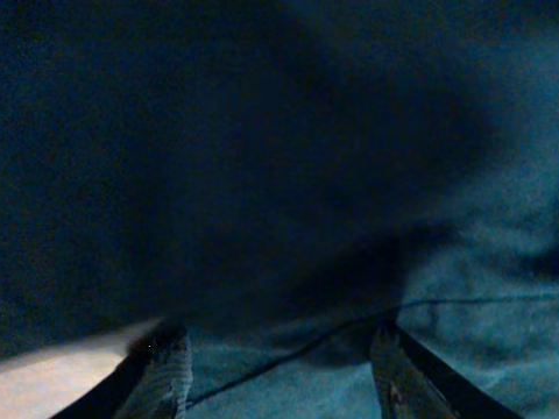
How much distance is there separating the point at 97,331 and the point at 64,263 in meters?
0.019

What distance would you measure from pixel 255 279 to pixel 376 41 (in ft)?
0.192

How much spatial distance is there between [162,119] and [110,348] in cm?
5.9

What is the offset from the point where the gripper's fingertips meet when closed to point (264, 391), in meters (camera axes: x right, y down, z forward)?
(-0.004, 0.016, 0.008)

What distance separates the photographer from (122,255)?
0.086 m

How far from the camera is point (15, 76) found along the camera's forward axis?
0.228 feet

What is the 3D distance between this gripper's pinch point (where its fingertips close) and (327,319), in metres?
0.014

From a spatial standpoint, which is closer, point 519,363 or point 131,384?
point 131,384

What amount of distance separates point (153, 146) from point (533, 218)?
0.092 m

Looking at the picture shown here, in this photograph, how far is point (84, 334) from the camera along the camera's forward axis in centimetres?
9.2

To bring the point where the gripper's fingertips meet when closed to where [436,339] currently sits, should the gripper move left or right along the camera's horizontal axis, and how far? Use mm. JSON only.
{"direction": "right", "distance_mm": 43}

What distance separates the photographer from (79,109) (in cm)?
7.4

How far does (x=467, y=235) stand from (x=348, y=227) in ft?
0.100

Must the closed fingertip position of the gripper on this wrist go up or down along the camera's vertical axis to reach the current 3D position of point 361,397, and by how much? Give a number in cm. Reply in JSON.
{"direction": "down", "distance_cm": 2.0}

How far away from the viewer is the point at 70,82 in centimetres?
7.1

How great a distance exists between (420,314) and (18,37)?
0.106 metres

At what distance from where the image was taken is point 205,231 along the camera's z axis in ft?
0.283

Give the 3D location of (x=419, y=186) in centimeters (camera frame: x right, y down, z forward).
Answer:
(3.2, -0.5, 8.7)

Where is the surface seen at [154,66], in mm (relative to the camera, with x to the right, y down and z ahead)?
(-24, -27, 71)

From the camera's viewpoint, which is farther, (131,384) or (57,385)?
(57,385)

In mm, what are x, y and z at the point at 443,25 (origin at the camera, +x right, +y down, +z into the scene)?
(31, -35, 72)

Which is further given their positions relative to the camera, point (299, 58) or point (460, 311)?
point (460, 311)

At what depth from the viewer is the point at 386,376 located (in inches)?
3.25

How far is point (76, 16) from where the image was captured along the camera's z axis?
0.067 m

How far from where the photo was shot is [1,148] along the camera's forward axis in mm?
75
